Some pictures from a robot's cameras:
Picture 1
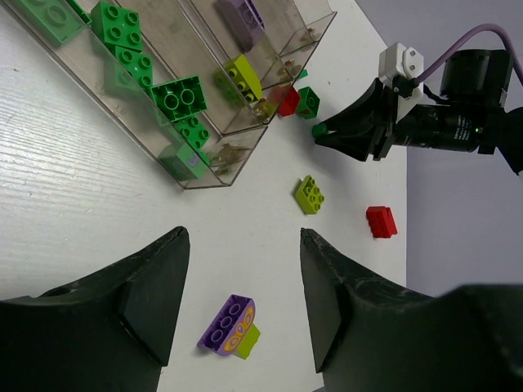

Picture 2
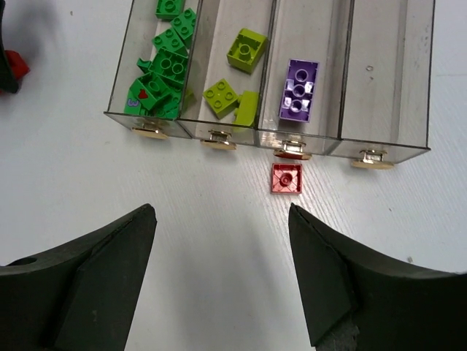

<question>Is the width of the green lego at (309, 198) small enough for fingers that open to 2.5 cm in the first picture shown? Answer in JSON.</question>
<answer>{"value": false}</answer>
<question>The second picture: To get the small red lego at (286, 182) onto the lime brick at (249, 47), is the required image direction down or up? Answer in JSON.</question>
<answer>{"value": "up"}</answer>
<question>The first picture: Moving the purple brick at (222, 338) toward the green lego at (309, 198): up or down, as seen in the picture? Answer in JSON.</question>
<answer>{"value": "up"}</answer>
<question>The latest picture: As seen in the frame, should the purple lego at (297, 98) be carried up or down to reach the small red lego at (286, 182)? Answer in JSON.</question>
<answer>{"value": "down"}</answer>
